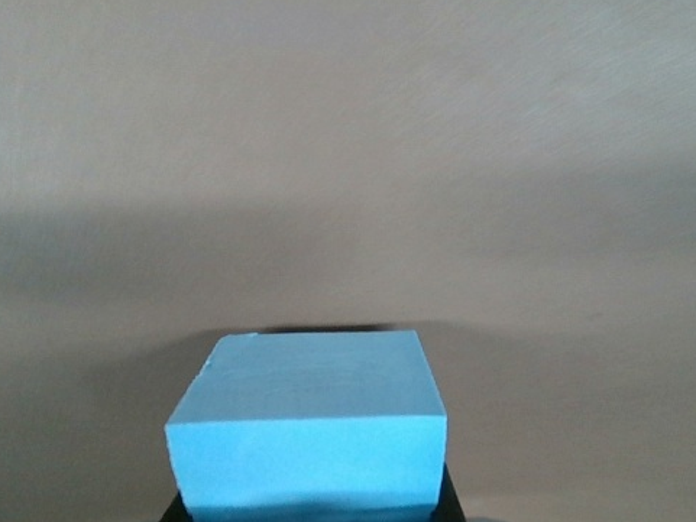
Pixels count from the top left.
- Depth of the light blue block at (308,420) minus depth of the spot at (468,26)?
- About -2.0in
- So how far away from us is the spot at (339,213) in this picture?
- About 7.3in
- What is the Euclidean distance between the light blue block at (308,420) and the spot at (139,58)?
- About 4.9in
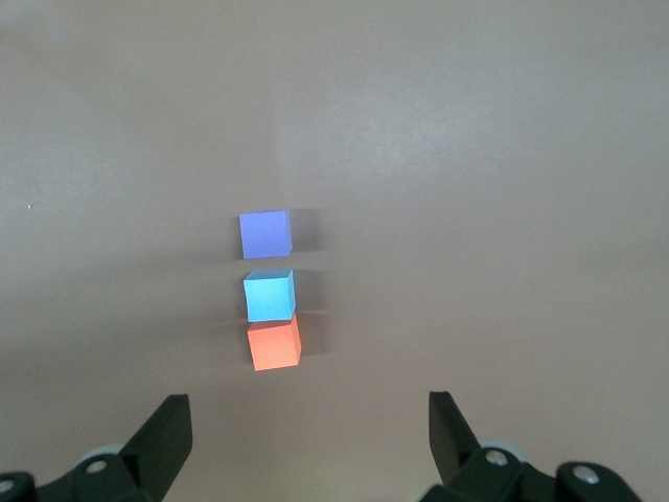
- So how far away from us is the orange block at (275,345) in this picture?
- About 22.1in
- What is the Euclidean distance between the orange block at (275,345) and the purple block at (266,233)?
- About 6.2in
